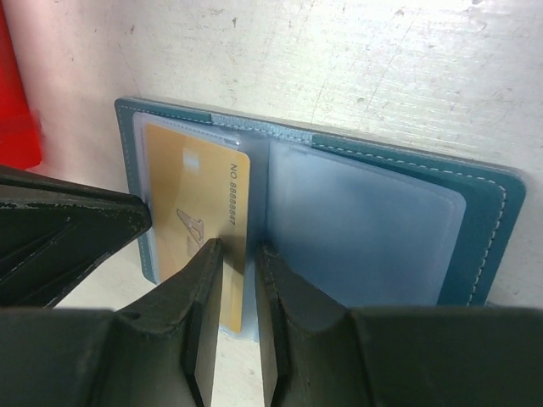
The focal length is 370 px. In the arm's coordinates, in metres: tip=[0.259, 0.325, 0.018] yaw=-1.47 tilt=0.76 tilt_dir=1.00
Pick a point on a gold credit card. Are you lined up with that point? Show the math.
Gold credit card: at (197, 169)
Going straight down, the gripper lands at: (238, 247)
Offset right in the picture: about -0.020 m
Offset up in the picture: about 0.030 m
Picture right, in the arm's axes = (cos(yaw), sin(yaw)) = (cos(-1.47), sin(-1.47)) = (0.101, -0.995)
Picture up, in the arm's axes = (-sin(yaw), cos(yaw)) = (0.995, 0.101)
Move = offset right * picture right + offset up * picture up = -0.020 * (0.101, -0.995) + 0.030 * (0.995, 0.101) = (0.028, 0.023) m
New position = tip + move = (0.259, 0.325) + (0.028, 0.023) = (0.287, 0.348) m
Distance to move = sqrt(0.028^2 + 0.023^2) = 0.036 m
Lined up (within 0.02 m)? 0.036 >= 0.02, so no
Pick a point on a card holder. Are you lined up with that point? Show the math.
Card holder: at (387, 220)
Going straight down, the gripper lands at: (238, 247)
Offset right in the picture: about 0.054 m
Offset up in the picture: about 0.028 m
Picture right, in the arm's axes = (cos(yaw), sin(yaw)) = (cos(-1.47), sin(-1.47)) = (0.101, -0.995)
Picture up, in the arm's axes = (-sin(yaw), cos(yaw)) = (0.995, 0.101)
Move = offset right * picture right + offset up * picture up = 0.054 * (0.101, -0.995) + 0.028 * (0.995, 0.101) = (0.033, -0.051) m
New position = tip + move = (0.259, 0.325) + (0.033, -0.051) = (0.292, 0.274) m
Distance to move = sqrt(0.033^2 + (-0.051)^2) = 0.061 m
Lined up (within 0.02 m)? 0.061 >= 0.02, so no
